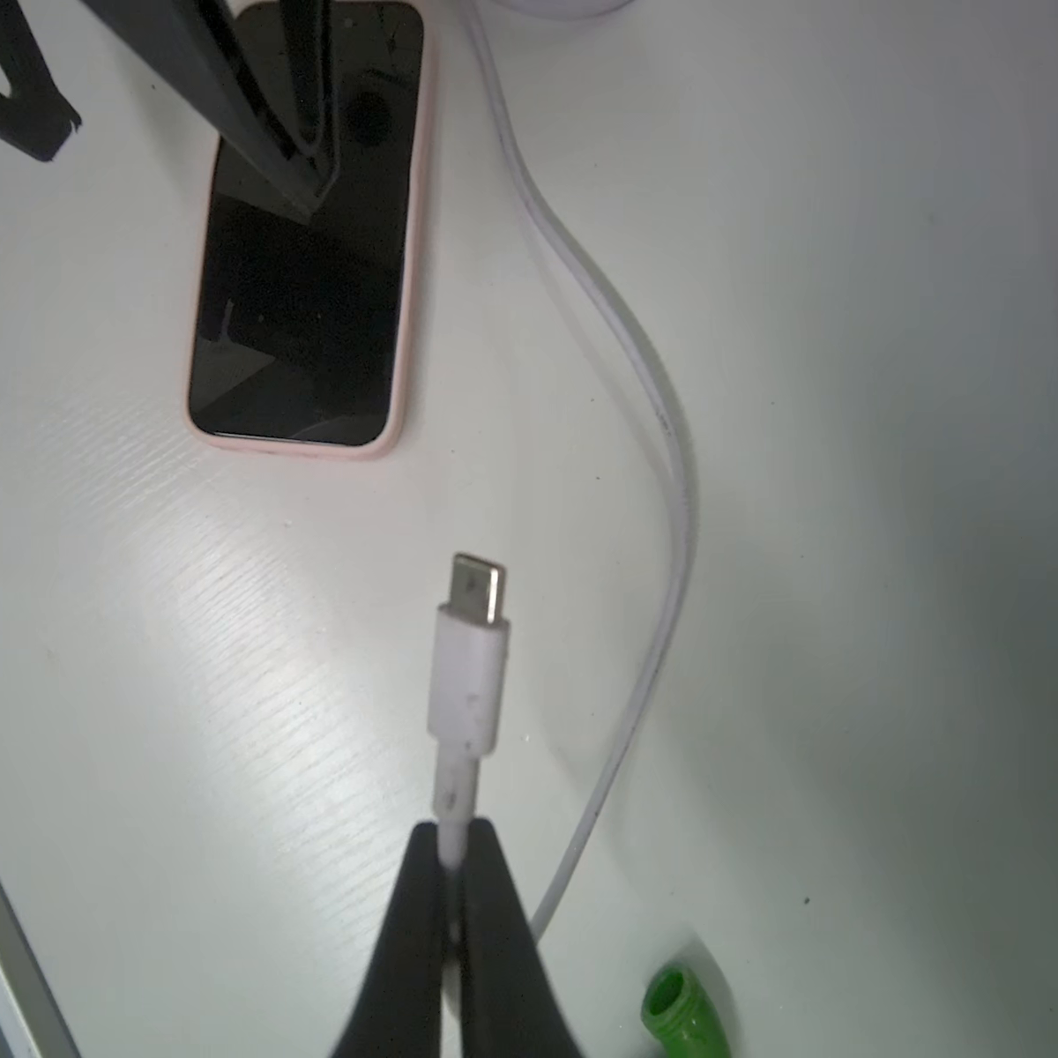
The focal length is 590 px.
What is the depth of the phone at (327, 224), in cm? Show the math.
Real size ≈ 7.8 cm
Opposite edges: (209, 215), (416, 232)
Size in the image = √((416 - 209)² + (232 - 215)²) = 208 px
Distance from the camera = focal length × real size / size in the image = 590 × 7.8 / 208 = 22.1 cm
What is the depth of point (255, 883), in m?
0.202
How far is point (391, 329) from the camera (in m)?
0.206
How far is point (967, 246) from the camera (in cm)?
19.9
